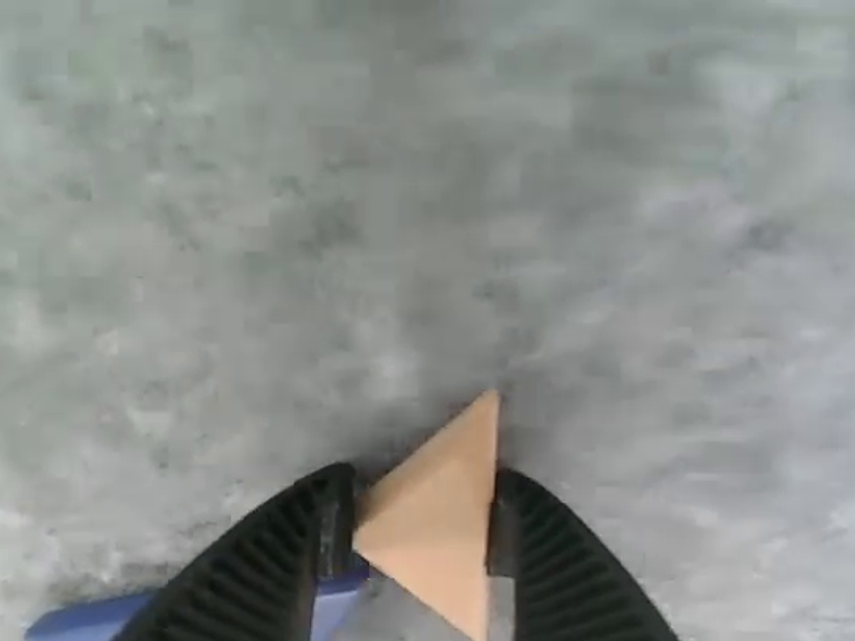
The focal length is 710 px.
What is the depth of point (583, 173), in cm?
9.9
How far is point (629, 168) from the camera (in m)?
0.099
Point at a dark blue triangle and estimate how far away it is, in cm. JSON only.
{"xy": [91, 629], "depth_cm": 13.3}
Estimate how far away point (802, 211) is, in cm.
10.1
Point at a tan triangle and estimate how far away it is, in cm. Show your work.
Pixel: (444, 542)
Edges: (357, 509), (489, 517)
Apparent size = sqrt((489 - 357)**2 + (517 - 509)**2) = 132 px
Actual size ~ 2.2 cm
Depth = focal length * actual size / apparent size = 710 * 2.2 / 132 = 11.8 cm
